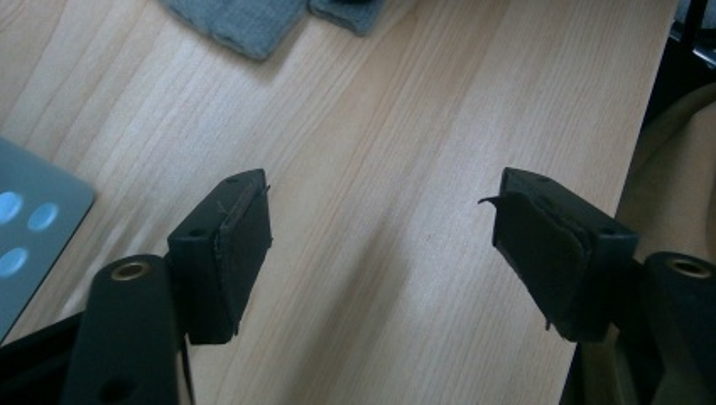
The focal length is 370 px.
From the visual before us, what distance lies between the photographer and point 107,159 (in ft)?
0.453

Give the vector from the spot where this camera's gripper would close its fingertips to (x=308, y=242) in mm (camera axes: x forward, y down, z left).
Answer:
(34, 20, 24)

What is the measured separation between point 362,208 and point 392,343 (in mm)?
53

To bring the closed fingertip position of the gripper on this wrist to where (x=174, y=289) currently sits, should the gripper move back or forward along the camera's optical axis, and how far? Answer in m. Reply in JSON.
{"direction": "back", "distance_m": 0.038}

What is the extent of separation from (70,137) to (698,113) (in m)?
0.311

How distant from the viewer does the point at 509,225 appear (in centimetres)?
9.8

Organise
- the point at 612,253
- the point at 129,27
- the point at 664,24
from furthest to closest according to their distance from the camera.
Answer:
the point at 664,24 → the point at 129,27 → the point at 612,253

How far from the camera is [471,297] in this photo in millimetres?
145

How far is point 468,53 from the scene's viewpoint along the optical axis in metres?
0.169

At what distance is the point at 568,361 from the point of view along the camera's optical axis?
0.145 metres

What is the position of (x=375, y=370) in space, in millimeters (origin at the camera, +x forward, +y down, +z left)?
(135, 62, -6)

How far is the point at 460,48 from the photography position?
0.553 feet

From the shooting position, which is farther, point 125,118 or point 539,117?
point 539,117

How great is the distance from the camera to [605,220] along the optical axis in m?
0.075

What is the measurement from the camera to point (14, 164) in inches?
3.72

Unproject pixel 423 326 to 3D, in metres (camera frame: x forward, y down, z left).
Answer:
(0.140, 0.047, -0.025)

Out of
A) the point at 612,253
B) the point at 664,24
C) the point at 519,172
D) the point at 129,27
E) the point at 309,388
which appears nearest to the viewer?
the point at 612,253

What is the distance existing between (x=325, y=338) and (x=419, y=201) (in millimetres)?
65

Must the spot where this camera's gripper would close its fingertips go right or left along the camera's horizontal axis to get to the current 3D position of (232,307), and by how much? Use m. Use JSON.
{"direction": "left", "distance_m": 0.031}

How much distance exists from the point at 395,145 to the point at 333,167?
0.028m

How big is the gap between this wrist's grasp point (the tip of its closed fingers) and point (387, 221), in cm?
4.2

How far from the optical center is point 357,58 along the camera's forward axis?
161mm

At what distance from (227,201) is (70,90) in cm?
11.0

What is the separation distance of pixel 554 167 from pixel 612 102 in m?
0.048

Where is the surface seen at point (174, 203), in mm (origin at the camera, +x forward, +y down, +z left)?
(138, 0, 69)

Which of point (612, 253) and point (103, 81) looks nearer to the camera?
point (612, 253)

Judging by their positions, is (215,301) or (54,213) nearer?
(215,301)
